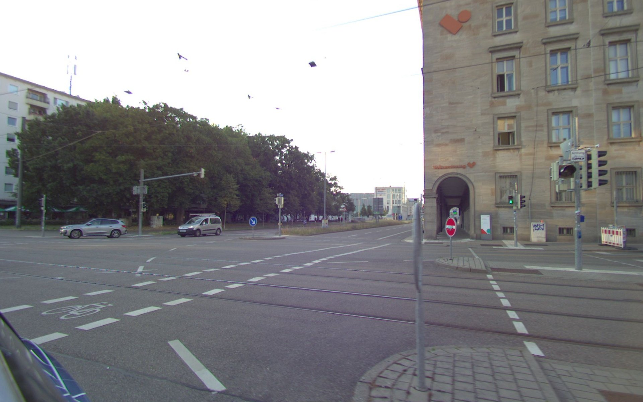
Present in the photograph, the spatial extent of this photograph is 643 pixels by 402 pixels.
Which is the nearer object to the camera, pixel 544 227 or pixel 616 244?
pixel 616 244

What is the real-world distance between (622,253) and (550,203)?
5.70 m

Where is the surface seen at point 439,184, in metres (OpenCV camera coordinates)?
(9.56, -1.18, 25.87)

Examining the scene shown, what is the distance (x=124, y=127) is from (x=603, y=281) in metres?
41.7

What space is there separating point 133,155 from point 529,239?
39.8 metres

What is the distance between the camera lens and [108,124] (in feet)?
123

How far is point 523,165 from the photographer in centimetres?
2359

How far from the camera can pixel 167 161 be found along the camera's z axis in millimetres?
37927

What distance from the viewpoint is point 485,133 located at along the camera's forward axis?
24.6 m

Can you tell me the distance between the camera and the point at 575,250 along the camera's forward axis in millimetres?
18990

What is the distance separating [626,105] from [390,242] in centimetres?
1757

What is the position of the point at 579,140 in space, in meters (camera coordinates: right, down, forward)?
(17.62, -3.89, 22.41)

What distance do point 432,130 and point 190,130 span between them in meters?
28.1

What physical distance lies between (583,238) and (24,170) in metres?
53.1

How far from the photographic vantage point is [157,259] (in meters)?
12.4

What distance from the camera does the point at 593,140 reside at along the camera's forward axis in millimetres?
22178

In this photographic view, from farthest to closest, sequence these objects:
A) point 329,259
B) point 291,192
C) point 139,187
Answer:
point 291,192 > point 139,187 > point 329,259

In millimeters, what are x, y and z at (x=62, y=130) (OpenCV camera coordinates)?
(-27608, -7275, 36283)

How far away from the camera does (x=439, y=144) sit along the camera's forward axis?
84.7 feet

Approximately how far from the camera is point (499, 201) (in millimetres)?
24028

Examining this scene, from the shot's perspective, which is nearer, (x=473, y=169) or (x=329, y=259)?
(x=329, y=259)

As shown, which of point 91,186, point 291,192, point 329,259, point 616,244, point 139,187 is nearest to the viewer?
point 329,259

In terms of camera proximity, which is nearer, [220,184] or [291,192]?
[220,184]
